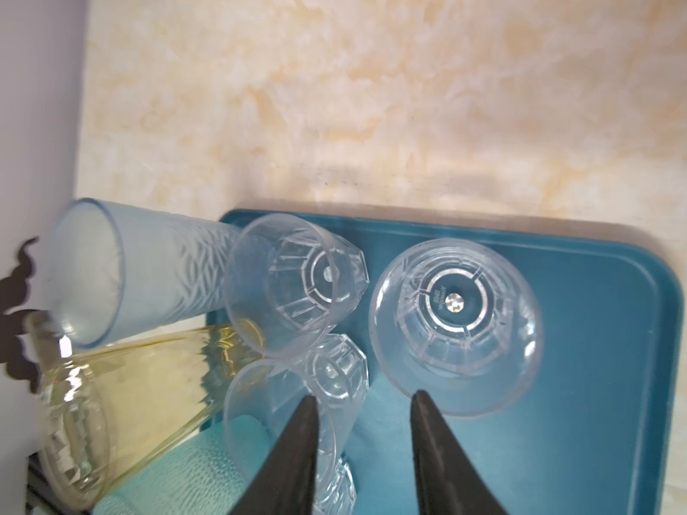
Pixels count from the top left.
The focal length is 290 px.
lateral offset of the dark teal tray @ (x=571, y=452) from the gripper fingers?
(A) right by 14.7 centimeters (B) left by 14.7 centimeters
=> A
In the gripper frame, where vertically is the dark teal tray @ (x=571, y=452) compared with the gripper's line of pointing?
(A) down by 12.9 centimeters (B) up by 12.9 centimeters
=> A
